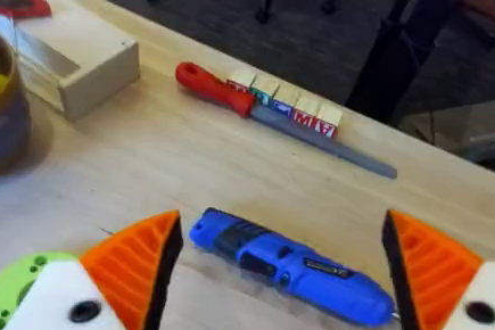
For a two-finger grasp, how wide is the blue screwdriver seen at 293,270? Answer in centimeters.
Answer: About 4.7 centimeters.
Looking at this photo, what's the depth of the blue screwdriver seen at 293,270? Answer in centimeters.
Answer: About 38.1 centimeters.
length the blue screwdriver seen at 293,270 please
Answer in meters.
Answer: About 0.202 meters.
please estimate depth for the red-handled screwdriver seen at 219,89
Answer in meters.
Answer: About 0.515 meters.
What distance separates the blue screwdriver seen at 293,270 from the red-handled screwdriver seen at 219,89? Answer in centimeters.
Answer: About 25.7 centimeters.
